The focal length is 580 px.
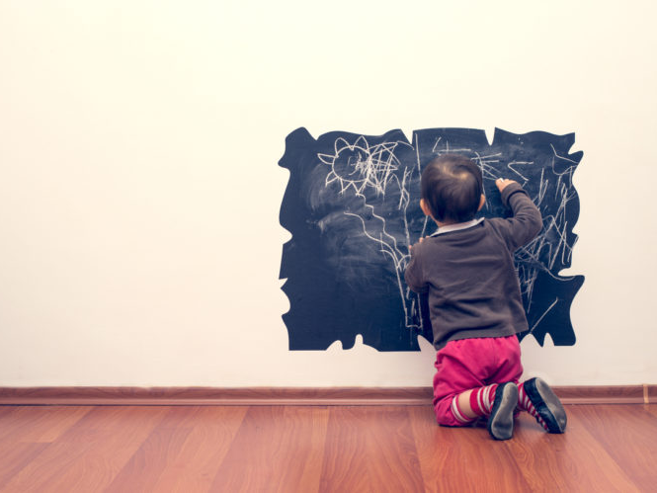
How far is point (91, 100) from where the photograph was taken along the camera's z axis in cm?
175

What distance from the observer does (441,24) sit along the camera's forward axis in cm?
168

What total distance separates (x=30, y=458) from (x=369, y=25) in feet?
4.91

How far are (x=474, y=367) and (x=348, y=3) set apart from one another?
1099 mm

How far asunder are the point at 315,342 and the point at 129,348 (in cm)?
59

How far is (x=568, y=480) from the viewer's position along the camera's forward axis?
1319 mm

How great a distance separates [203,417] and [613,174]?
1420 millimetres

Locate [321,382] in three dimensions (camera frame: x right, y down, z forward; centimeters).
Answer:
(-2, 42, 180)

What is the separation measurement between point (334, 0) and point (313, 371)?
1.11m

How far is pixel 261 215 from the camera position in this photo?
5.79ft

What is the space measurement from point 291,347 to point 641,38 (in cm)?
137

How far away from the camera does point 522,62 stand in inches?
66.2

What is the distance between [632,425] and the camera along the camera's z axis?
1.62m

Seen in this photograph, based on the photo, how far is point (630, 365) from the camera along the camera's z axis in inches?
69.8

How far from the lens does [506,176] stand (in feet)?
5.67

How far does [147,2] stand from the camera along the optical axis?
67.3 inches

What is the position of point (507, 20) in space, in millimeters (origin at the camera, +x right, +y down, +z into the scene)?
(516, -653, 1671)

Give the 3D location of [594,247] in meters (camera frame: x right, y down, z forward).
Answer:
(0.80, 0.00, 1.74)
